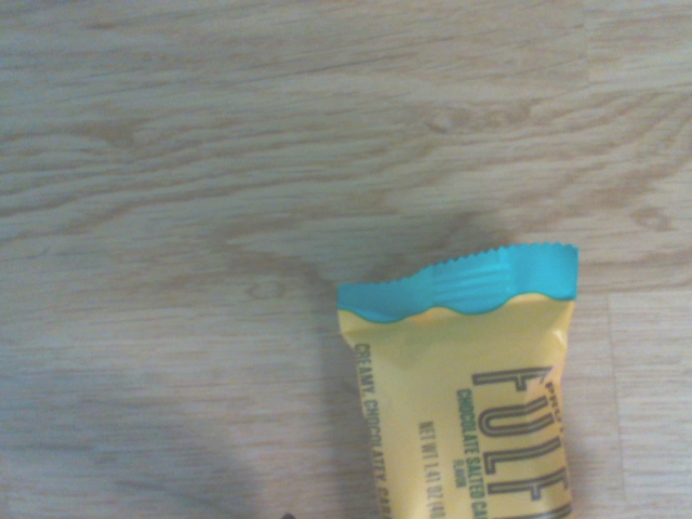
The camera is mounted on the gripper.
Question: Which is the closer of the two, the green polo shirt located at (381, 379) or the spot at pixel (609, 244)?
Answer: not in view

